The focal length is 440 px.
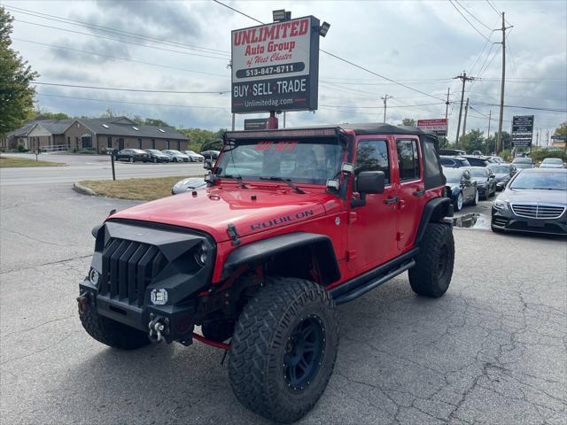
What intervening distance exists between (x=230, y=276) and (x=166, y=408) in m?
1.03

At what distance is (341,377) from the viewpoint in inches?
134

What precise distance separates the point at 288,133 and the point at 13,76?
117ft

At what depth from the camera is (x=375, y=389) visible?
3.24 meters

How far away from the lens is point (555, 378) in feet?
11.3

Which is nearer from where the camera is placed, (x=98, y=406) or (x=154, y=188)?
(x=98, y=406)

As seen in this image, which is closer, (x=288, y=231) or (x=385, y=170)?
(x=288, y=231)

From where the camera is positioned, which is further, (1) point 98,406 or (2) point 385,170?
(2) point 385,170

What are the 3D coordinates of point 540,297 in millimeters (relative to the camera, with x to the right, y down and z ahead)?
(3142, 1033, 5336)

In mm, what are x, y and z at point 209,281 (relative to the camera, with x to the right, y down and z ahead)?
(-443, 411, 2617)

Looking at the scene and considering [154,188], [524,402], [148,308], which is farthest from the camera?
[154,188]

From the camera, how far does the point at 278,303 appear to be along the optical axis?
2748mm

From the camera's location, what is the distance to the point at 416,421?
288 cm

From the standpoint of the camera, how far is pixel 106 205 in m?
11.6

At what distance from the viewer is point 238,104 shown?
13938 millimetres

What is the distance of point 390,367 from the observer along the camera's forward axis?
11.7 ft

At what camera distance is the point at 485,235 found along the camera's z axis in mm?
9211

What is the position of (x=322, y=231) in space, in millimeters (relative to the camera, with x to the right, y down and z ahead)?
(303, 146, 3355)

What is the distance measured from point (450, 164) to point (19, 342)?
1608 cm

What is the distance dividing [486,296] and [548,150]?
216 feet

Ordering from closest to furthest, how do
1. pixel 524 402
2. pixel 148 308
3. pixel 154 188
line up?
pixel 148 308 < pixel 524 402 < pixel 154 188

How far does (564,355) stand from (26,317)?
203 inches

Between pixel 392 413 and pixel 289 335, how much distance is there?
94cm
